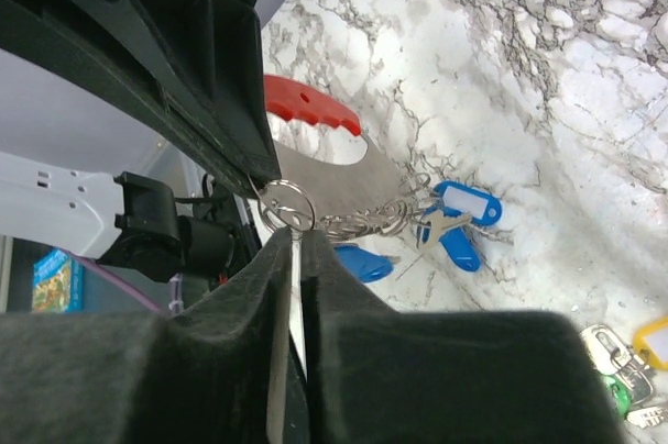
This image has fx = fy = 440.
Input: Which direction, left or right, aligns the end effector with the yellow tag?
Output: right
